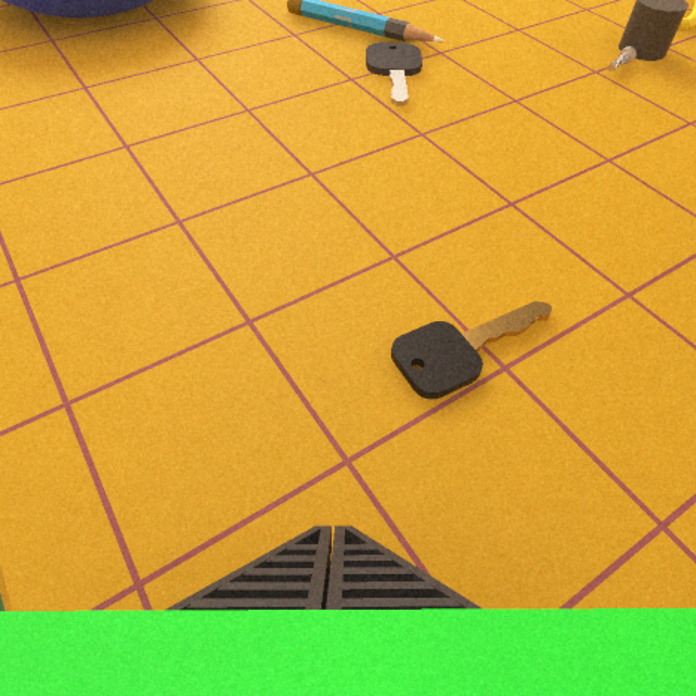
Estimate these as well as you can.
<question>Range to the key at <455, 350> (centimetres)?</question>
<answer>16.6 centimeters.</answer>
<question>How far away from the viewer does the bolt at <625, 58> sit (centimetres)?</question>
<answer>28.0 centimeters.</answer>
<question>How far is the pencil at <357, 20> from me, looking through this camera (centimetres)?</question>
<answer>29.6 centimeters.</answer>
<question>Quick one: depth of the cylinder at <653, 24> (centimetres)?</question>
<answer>27.6 centimeters.</answer>
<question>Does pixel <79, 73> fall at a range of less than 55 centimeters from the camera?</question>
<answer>Yes.</answer>
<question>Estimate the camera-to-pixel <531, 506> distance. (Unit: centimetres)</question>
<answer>14.1 centimeters.</answer>
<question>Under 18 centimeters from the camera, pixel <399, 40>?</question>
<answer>No.</answer>
